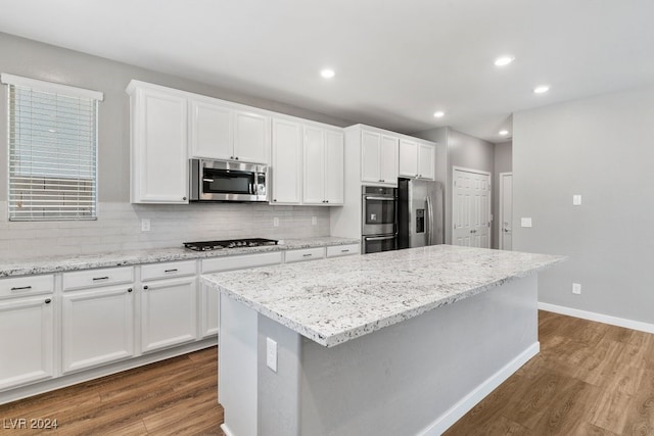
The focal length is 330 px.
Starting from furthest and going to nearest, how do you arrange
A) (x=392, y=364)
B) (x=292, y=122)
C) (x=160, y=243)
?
1. (x=292, y=122)
2. (x=160, y=243)
3. (x=392, y=364)

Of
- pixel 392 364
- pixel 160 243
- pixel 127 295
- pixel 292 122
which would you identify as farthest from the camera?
pixel 292 122

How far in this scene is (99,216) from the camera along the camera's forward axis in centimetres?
292

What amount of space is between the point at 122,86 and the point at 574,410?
4385 millimetres

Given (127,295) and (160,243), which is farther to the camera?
(160,243)

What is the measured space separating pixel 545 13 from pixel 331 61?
1645 mm

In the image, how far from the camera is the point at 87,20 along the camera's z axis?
7.86ft

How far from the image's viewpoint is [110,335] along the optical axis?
8.36 ft

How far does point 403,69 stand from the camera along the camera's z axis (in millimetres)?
3217

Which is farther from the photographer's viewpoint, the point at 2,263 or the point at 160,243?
the point at 160,243

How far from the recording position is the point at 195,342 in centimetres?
302

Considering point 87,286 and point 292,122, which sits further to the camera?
point 292,122

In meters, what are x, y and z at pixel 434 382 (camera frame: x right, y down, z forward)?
(0.61, 0.92, 1.86)

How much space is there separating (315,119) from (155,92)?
2.14m

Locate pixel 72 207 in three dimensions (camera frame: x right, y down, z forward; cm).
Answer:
(-218, -9, 283)

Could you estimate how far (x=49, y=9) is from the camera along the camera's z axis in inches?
89.0

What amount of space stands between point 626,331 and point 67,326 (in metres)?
5.30

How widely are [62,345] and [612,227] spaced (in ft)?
17.8

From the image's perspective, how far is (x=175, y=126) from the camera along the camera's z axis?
10.00ft

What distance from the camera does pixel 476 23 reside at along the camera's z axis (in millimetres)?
2400

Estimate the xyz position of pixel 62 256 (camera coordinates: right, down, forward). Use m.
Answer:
(-2.12, 0.31, 2.65)

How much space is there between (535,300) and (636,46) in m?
2.27

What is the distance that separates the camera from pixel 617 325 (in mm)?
3764
